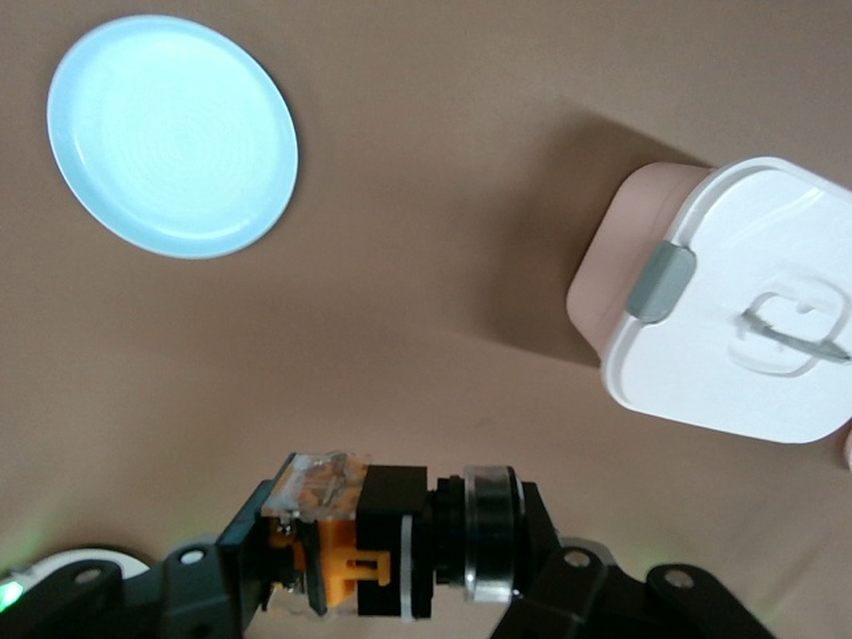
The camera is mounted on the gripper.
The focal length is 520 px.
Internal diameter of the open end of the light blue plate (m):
0.17
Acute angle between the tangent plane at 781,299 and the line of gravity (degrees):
90
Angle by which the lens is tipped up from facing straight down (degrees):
29
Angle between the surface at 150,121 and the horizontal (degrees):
1
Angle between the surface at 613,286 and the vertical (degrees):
13
